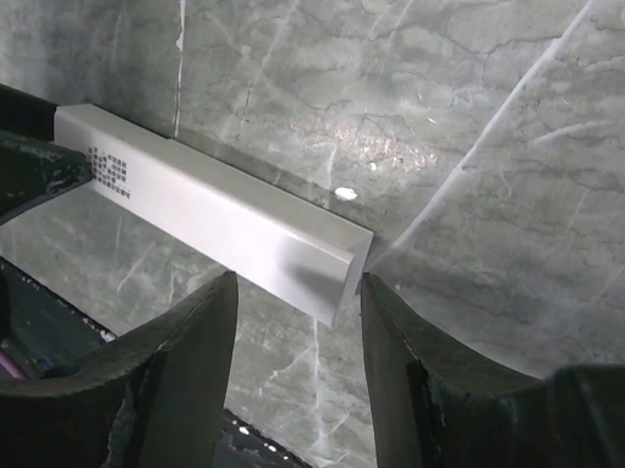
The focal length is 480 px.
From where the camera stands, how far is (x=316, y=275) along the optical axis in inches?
6.26

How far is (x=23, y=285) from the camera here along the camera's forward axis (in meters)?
0.325

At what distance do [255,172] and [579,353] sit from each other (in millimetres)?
129

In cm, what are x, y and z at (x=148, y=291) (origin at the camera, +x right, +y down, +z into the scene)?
(-8.6, 3.0, 25.3)

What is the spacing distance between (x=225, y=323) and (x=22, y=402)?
85 mm

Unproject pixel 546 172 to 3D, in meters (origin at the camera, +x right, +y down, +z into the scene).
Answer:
(0.067, -0.017, 0.136)

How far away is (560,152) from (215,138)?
0.128m

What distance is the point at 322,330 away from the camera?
0.198 meters

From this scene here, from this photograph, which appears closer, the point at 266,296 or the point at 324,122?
the point at 324,122

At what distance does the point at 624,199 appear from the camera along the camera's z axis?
0.128 meters

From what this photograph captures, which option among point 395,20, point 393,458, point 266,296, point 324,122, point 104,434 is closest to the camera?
point 104,434

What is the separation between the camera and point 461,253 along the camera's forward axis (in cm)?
15.6

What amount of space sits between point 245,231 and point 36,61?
0.169 metres

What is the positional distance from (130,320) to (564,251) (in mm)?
224

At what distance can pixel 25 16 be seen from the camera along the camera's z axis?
24.0cm

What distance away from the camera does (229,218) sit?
171 mm

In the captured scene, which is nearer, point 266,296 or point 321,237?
point 321,237

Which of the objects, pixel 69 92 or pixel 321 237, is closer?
pixel 321 237

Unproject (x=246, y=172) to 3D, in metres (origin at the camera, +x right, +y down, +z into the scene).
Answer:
(-0.027, -0.025, 0.194)

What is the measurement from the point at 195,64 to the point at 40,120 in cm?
9.2

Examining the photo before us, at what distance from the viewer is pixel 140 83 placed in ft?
0.691

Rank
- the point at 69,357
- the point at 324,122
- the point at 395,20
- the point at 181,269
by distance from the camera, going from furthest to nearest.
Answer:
the point at 69,357
the point at 181,269
the point at 324,122
the point at 395,20

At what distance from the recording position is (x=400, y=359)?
82mm
